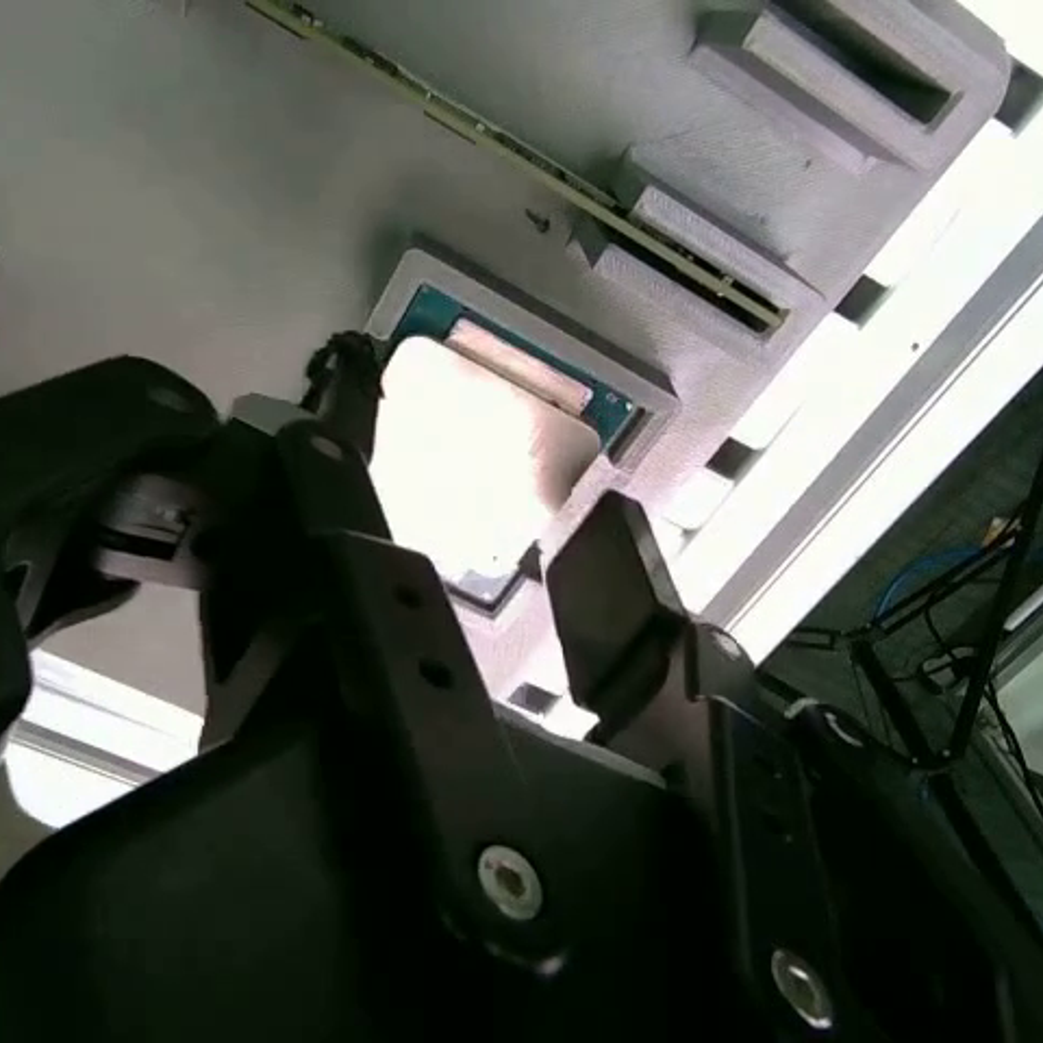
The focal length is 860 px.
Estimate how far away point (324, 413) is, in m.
0.128
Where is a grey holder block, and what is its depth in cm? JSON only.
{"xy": [870, 81], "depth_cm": 12.2}
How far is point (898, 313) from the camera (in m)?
0.167
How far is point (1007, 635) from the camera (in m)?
1.119
